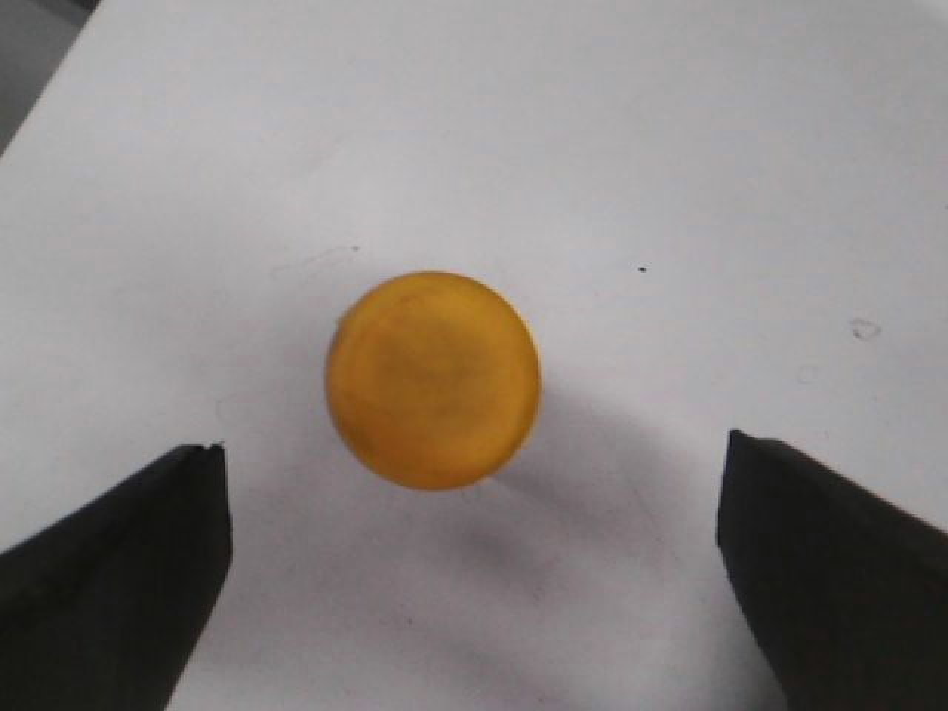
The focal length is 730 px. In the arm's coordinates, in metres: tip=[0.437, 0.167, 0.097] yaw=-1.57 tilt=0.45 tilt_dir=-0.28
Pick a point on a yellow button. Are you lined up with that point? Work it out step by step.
Yellow button: pixel (433, 366)
Spot straight below the gripper: (424, 466)
Error right in the image ≈ -0.006 m
Error up in the image ≈ 0.026 m
Image right, in the arm's axes = (cos(yaw), sin(yaw)) = (cos(-1.57), sin(-1.57)) = (0.001, -1.000)
Image up, in the arm's axes = (-sin(yaw), cos(yaw)) = (1.000, 0.001)
Move = error right × image right + error up × image up = -0.006 × (0.001, -1.000) + 0.026 × (1.000, 0.001) = (0.026, 0.006) m
Goal = tip + move = (0.437, 0.167) + (0.026, 0.006) = (0.463, 0.173) m
Distance to move = √(0.026² + 0.006²) = 0.027 m
Lined up (within 0.02 m)? 0.027 ≥ 0.02, so no
